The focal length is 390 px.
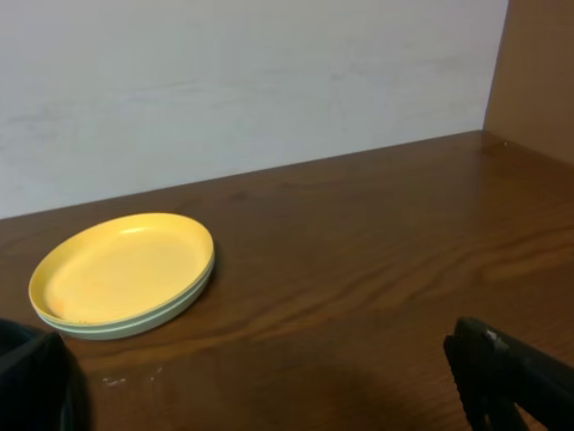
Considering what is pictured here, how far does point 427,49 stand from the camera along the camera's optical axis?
0.63 m

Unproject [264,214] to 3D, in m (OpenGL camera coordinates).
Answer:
(-0.030, 0.001, -0.508)

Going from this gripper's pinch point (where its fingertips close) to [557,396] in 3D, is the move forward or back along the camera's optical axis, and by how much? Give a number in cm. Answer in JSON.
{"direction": "back", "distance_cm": 2.9}

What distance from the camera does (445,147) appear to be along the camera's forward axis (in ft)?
2.19

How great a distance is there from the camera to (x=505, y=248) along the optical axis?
418 millimetres

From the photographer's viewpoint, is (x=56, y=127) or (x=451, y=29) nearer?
(x=56, y=127)

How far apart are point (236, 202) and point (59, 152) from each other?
266 mm

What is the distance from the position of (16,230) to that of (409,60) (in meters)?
0.64

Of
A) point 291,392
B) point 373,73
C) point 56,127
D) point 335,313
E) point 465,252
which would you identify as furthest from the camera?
point 373,73

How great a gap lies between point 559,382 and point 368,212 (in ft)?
1.44

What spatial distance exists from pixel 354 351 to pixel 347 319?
0.04 m

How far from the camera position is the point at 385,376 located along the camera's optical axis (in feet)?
0.95

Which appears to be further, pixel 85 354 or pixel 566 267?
pixel 566 267

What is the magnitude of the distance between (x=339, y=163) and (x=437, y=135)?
0.20 metres

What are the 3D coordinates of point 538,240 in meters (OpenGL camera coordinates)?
(0.261, -0.026, -0.430)

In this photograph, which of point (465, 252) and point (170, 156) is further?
point (170, 156)

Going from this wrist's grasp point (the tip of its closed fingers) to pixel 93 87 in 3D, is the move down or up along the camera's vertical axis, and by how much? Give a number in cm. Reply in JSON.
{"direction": "up", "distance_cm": 20.8}

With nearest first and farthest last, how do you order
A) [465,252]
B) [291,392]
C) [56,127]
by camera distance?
[291,392]
[465,252]
[56,127]

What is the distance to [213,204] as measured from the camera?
544mm

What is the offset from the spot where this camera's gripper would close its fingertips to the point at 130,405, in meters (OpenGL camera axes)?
(-0.105, -0.105, -0.179)

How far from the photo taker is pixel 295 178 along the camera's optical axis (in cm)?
60.0

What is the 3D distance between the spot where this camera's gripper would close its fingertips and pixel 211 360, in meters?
0.23

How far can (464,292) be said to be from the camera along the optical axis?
364mm

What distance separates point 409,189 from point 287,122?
0.21 m

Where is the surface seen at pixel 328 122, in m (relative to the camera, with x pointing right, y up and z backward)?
(0.065, 0.150, -0.637)

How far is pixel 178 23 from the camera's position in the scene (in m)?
0.50

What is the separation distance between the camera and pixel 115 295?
0.37 meters
